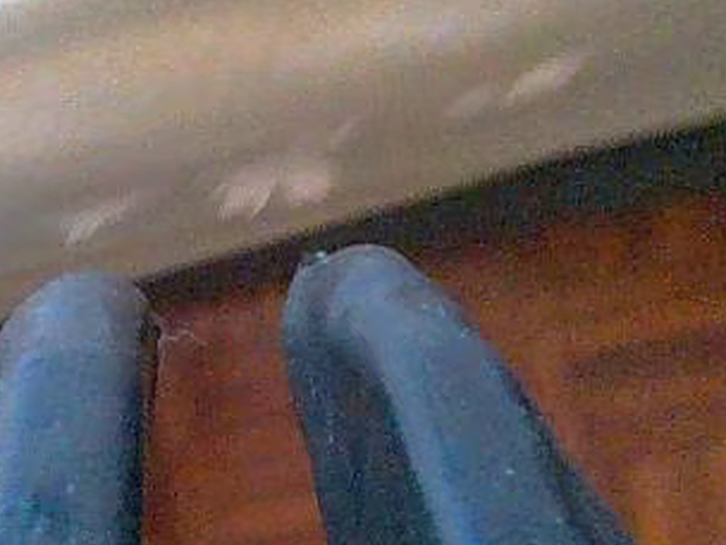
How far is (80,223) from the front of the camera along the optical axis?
14.20 inches

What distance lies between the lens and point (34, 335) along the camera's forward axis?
0.07 metres

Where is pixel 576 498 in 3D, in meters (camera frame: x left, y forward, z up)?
(-0.014, 0.064, -0.015)

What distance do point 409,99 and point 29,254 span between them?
0.525 ft

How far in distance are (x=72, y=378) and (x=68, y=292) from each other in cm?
1.5

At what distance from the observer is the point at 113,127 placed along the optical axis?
29.5 centimetres

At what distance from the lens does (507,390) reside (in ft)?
0.23

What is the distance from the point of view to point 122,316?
76 millimetres

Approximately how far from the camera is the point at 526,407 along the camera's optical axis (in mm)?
70

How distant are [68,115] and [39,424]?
0.24 metres

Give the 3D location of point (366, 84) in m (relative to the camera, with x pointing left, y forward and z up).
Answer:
(-0.001, 0.327, 0.062)

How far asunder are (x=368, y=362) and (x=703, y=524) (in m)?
0.72

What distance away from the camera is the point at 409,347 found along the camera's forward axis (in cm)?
7.3

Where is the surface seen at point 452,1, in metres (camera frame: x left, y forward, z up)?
(-0.027, 0.309, 0.083)

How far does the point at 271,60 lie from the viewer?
11.77 inches

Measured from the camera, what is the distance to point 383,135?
38.0 centimetres

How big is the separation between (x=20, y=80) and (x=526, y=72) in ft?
0.59

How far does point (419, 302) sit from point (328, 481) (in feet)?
0.06
